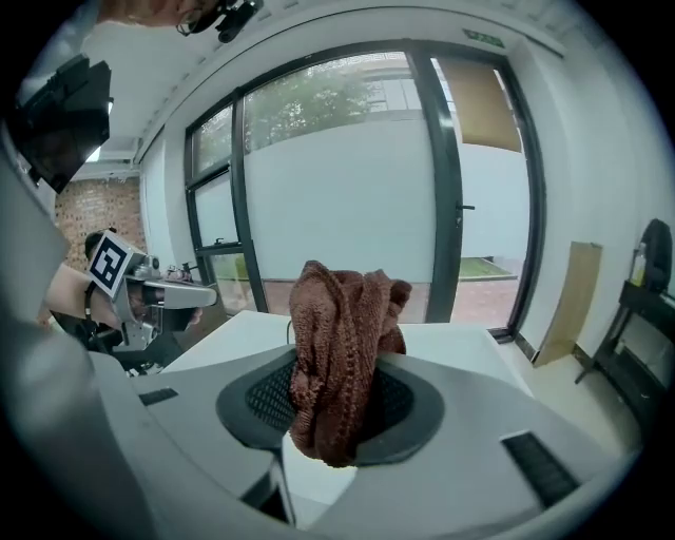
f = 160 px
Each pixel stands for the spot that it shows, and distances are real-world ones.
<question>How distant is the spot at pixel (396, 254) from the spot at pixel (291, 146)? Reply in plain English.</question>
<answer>About 114.8 cm, straight-line.</answer>
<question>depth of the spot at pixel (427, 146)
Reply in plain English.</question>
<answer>Estimated at 82.0 cm.</answer>
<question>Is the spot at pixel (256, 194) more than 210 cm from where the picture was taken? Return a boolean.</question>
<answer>False</answer>
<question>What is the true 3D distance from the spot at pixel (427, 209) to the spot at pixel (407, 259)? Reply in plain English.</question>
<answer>roughly 37.9 cm</answer>
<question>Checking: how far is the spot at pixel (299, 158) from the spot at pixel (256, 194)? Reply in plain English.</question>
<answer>About 47.9 cm, straight-line.</answer>
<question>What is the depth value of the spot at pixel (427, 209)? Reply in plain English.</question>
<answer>Looks like 95.4 cm.</answer>
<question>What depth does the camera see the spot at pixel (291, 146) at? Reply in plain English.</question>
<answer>103.5 cm from the camera.</answer>
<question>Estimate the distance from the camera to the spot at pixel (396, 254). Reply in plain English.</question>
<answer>Roughly 110.2 cm from the viewpoint.</answer>
